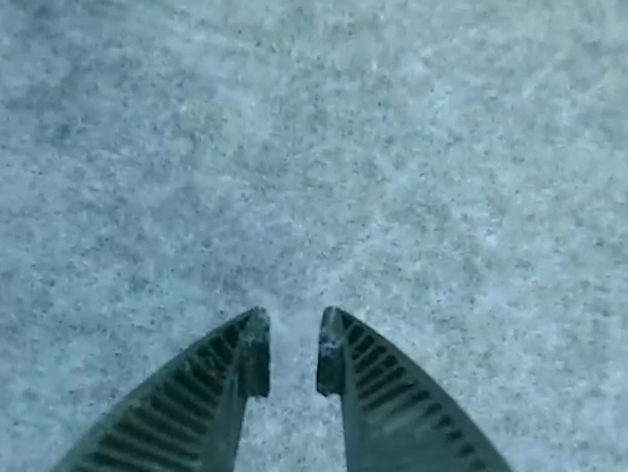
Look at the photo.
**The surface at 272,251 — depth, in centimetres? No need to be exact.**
About 16 cm.

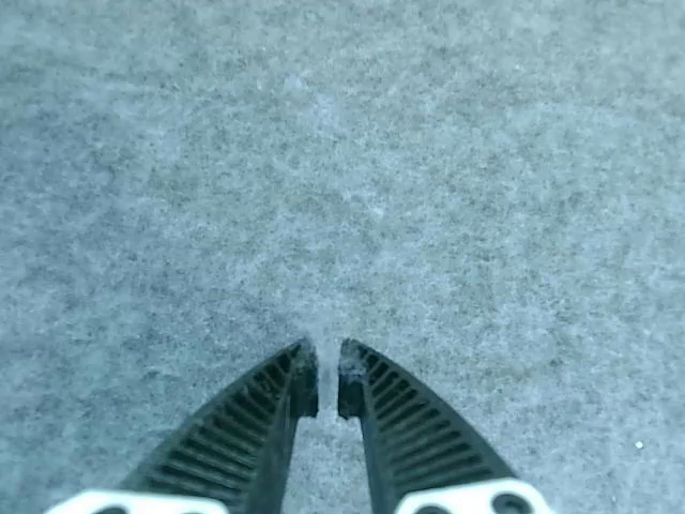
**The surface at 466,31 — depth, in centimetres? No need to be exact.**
About 18 cm.

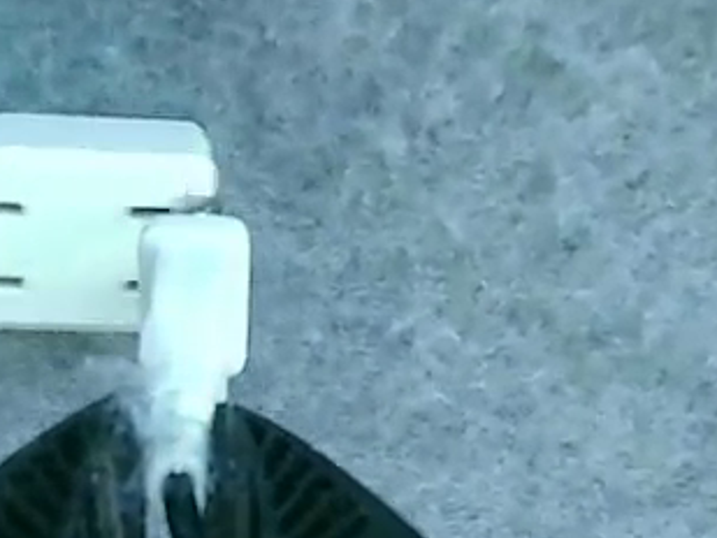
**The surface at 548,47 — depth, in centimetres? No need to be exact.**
About 17 cm.

